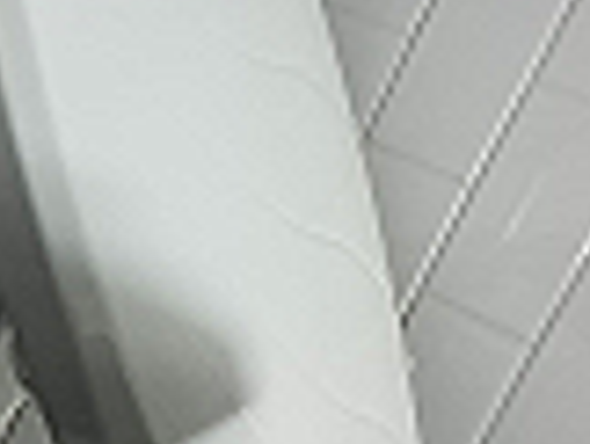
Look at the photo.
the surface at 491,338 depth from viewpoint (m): 0.410
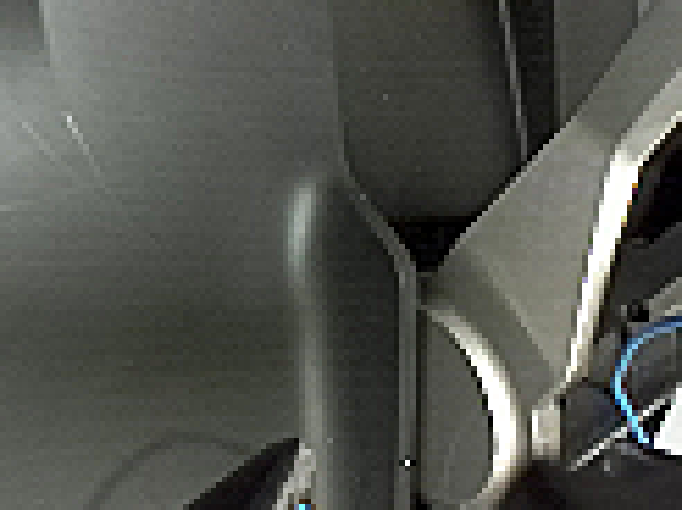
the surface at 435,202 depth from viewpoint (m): 0.329
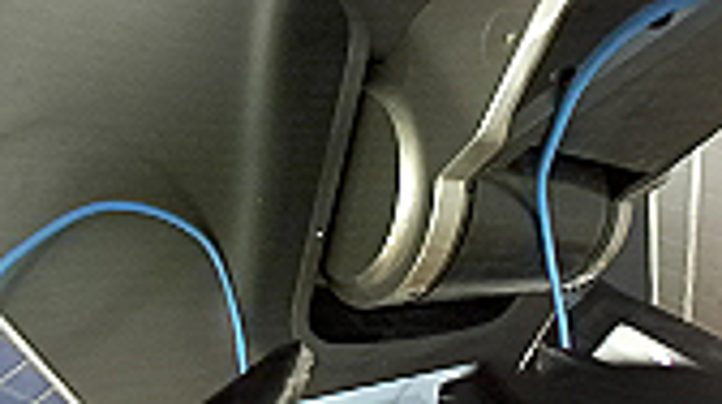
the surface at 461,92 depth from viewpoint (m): 0.151
